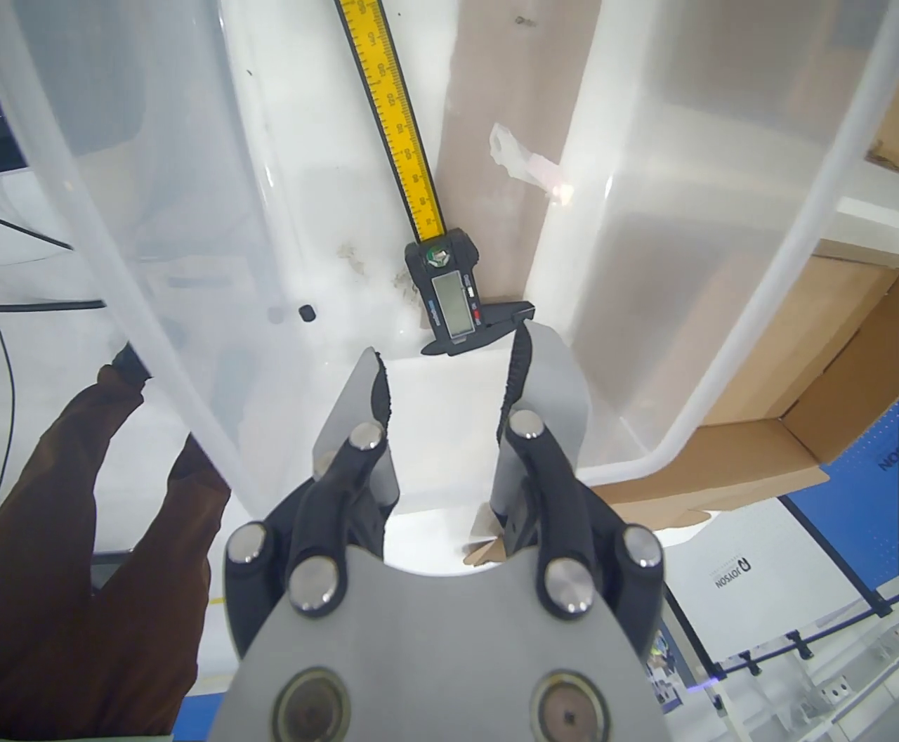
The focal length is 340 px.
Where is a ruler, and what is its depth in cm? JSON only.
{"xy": [363, 19], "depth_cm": 11.2}
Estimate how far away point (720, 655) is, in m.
2.20
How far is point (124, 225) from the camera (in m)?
0.07
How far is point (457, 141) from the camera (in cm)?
14.8
